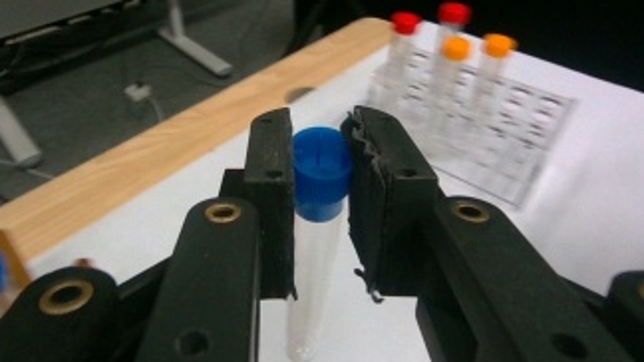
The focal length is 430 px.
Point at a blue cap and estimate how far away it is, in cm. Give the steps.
Location: (322, 154)
Edge pixels: (320, 127), (324, 219)
Apparent size = √((324 − 320)² + (219 − 127)²) = 92 px
Real size ≈ 2.1 cm
Distance from the camera = focal length × real size / apparent size = 430 × 2.1 / 92 = 9.8 cm
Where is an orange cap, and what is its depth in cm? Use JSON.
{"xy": [497, 46], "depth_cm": 33.5}
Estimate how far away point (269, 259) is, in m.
0.080
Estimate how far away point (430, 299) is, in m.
0.075
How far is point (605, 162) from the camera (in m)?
0.404
